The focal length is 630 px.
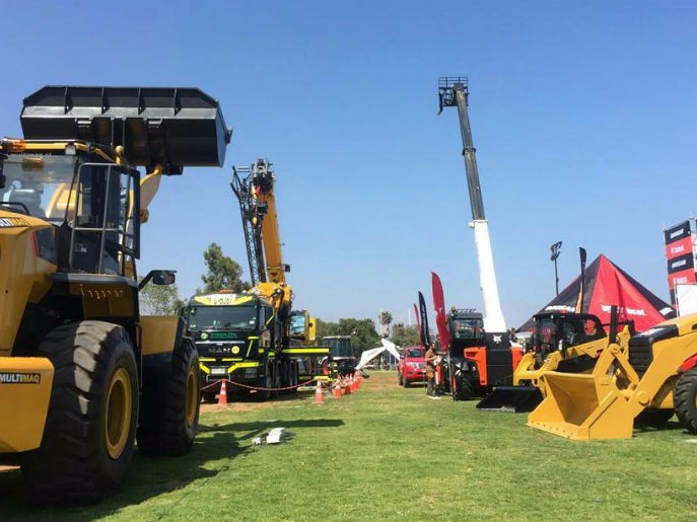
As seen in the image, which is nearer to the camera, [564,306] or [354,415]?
[354,415]

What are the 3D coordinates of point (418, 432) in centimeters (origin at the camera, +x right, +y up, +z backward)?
(108, -264, -957)

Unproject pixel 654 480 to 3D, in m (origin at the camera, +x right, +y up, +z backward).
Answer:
(2.96, -2.12, -5.91)

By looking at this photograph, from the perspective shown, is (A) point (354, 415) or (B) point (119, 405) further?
(A) point (354, 415)

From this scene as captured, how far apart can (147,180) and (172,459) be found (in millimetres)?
3871

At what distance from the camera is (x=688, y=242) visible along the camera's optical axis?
29.1 meters

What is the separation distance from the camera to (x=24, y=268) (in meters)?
4.91

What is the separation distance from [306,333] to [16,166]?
1977 cm

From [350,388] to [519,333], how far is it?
42.2 ft

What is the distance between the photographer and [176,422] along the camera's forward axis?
7.50 meters

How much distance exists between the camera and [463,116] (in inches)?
1310

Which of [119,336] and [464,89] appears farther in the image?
[464,89]

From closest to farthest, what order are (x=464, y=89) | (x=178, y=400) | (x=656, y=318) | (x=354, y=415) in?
1. (x=178, y=400)
2. (x=354, y=415)
3. (x=656, y=318)
4. (x=464, y=89)

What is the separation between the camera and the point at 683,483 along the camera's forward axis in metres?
5.76

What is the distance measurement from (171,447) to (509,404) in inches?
300

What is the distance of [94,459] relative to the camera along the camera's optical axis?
4.97 metres

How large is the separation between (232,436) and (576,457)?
5112 millimetres

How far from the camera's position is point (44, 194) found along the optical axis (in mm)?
6336

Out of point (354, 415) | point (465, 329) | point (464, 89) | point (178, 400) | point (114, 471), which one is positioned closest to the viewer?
point (114, 471)

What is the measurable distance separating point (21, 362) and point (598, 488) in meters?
4.92

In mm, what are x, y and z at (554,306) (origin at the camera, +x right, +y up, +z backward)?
(9489, -2105, -28412)

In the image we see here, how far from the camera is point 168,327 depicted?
25.2 ft

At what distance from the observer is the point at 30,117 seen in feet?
29.8
